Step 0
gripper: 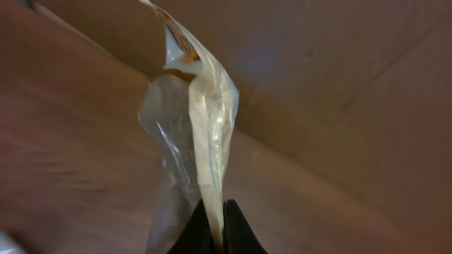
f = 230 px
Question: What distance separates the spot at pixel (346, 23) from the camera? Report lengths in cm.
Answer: 29.3

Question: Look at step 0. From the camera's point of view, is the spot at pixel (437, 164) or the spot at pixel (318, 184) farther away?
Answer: spot at pixel (318, 184)

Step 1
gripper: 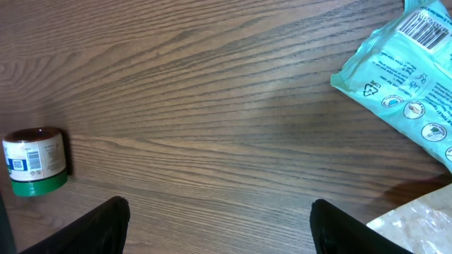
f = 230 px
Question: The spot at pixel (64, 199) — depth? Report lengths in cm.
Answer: 40.0

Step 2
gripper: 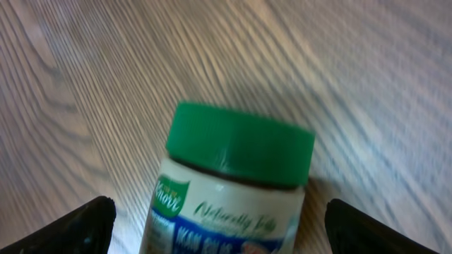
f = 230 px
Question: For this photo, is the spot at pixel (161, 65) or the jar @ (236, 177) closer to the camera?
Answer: jar @ (236, 177)

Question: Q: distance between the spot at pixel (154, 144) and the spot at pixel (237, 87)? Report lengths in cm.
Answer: 7.0

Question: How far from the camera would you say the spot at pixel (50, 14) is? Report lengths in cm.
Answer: 19.8

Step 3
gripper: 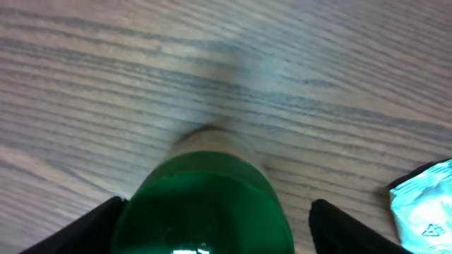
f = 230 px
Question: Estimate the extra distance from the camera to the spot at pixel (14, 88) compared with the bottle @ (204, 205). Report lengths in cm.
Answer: 8.8

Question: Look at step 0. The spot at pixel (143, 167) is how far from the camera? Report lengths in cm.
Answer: 40.4

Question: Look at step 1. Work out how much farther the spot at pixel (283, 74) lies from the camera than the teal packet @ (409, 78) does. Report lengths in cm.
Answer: 5.4

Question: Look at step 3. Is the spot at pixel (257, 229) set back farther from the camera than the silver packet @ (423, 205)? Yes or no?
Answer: no

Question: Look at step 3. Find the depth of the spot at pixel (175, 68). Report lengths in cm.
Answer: 15.3

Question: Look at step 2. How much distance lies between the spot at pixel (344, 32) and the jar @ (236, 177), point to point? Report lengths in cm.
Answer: 11.3

